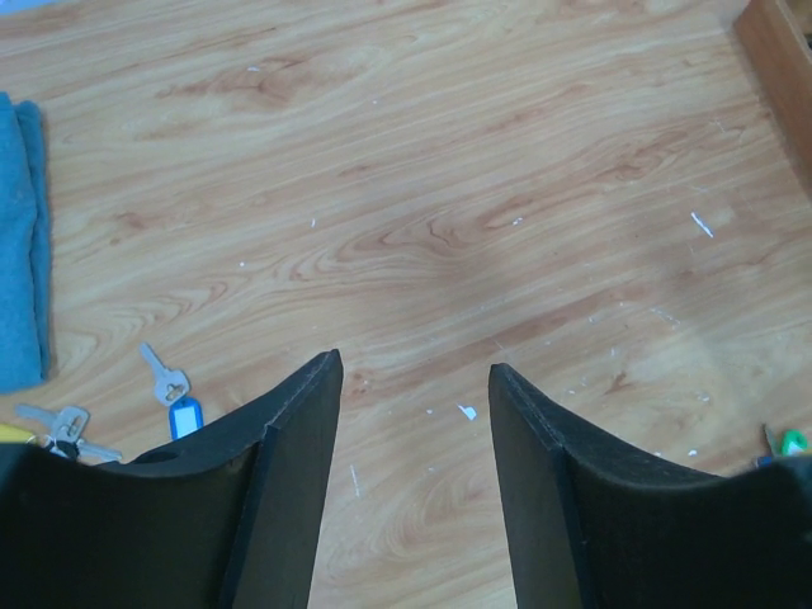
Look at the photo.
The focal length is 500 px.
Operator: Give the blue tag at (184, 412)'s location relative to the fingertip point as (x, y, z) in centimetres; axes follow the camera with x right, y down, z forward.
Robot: [-16.3, 5.6, 20.2]
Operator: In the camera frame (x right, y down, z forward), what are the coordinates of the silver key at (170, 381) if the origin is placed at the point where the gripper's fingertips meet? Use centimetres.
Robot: [-17.7, 3.4, 21.0]
